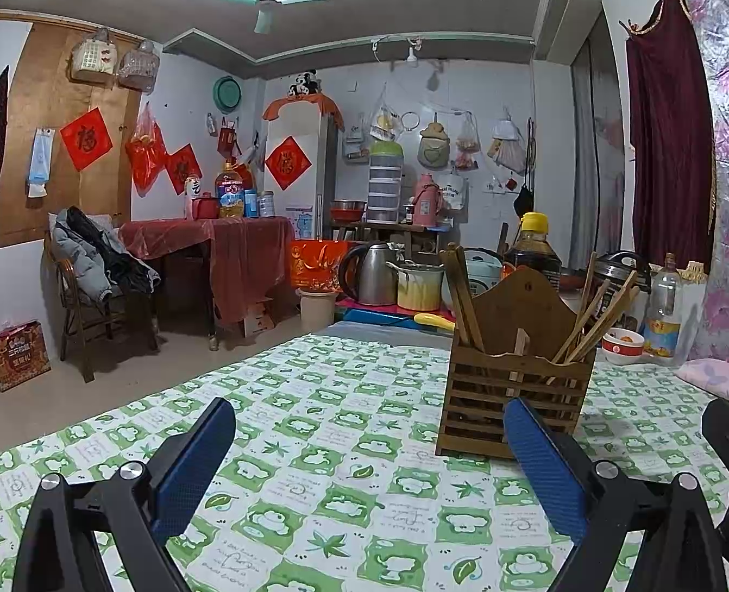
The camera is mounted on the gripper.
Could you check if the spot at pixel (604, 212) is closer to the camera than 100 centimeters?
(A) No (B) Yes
(A) No
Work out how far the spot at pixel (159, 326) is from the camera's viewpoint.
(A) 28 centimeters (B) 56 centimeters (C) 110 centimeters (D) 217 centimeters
(D) 217 centimeters
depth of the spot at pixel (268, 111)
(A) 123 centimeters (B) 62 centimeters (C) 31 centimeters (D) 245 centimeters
(D) 245 centimeters
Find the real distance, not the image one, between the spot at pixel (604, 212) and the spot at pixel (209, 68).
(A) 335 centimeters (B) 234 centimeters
(A) 335 centimeters
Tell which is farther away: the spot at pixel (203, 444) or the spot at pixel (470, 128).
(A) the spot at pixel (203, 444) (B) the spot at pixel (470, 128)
(B) the spot at pixel (470, 128)
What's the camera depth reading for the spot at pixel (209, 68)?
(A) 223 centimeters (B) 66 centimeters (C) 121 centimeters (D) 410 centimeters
(A) 223 centimeters
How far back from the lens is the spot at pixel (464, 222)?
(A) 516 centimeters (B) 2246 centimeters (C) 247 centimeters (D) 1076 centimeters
(C) 247 centimeters
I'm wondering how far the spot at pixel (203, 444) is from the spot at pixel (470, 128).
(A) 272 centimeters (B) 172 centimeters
(A) 272 centimeters
